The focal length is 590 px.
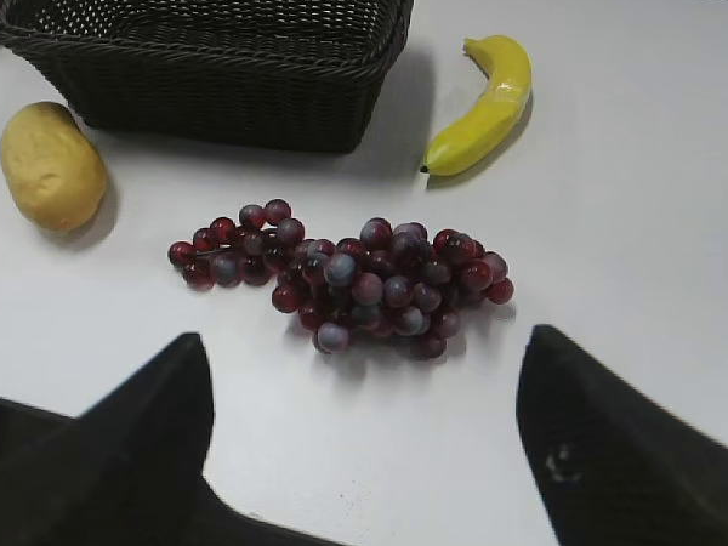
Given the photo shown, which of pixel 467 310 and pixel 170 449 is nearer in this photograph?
pixel 170 449

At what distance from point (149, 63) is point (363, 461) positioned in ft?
0.980

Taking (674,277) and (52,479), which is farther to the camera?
(674,277)

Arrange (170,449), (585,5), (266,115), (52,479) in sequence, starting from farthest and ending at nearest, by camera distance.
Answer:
(585,5) > (266,115) > (170,449) > (52,479)

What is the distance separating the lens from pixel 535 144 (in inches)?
18.91

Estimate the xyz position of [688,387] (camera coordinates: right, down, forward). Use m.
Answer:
(0.195, 0.069, 0.360)

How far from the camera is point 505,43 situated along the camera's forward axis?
1.694ft

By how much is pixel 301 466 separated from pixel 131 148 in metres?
0.301

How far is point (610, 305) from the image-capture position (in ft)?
1.292

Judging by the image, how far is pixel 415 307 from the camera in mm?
347

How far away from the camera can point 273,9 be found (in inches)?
22.19

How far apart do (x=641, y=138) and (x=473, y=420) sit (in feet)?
0.935

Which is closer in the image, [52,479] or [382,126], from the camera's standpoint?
[52,479]

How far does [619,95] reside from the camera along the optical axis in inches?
20.15

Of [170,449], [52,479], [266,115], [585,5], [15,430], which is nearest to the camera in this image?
[52,479]

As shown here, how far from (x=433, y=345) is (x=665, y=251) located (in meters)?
0.187

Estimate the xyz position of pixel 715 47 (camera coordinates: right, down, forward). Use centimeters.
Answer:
(32.7, -21.0, 54.7)

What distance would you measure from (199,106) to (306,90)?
0.093 metres

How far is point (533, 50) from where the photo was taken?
55.0cm

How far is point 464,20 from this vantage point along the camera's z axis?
579mm

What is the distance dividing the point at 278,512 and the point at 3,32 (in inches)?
15.19

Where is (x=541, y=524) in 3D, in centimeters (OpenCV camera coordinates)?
(9.3, 13.1, 31.6)

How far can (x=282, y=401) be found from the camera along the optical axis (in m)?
0.361
